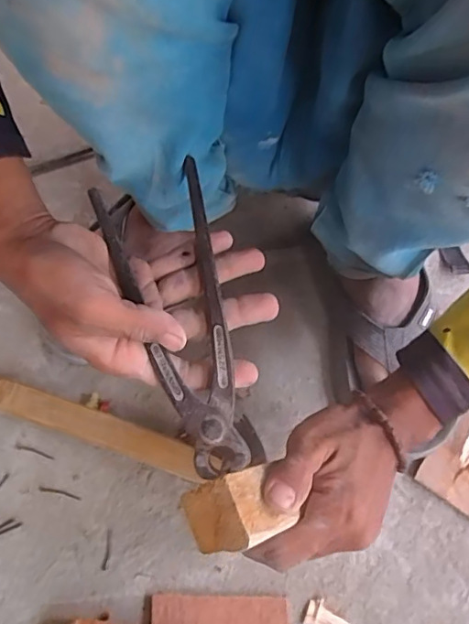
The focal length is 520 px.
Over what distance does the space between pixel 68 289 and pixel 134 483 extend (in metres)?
0.226

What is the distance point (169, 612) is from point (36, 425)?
0.616 feet

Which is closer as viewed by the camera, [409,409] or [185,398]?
[185,398]

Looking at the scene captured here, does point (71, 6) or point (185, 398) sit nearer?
point (71, 6)

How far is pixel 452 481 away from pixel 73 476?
0.322 metres

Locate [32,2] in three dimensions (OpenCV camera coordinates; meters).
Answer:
(-0.075, -0.115, 0.185)

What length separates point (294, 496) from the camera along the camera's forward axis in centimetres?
28.6

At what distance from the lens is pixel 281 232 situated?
0.591 meters

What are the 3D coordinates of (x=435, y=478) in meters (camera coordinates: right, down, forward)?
(0.170, 0.143, 0.462)

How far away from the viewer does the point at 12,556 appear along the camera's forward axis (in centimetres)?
38.7

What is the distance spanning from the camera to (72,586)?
385 mm

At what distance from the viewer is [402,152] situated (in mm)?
250

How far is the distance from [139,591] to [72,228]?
28.0 cm

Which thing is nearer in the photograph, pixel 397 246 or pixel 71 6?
pixel 71 6

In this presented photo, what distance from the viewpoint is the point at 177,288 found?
32.2 cm

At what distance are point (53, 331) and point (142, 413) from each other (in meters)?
0.200

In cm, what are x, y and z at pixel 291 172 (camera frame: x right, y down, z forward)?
(4.5, -11.5, 43.5)

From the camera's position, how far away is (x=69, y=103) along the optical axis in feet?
0.843

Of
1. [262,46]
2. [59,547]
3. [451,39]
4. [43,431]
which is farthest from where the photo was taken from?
[43,431]

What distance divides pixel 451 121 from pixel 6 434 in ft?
1.331

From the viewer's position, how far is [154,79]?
0.246 metres

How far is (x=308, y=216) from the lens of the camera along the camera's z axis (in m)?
0.582

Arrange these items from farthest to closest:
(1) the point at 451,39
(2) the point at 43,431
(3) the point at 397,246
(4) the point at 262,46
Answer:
(2) the point at 43,431, (3) the point at 397,246, (4) the point at 262,46, (1) the point at 451,39
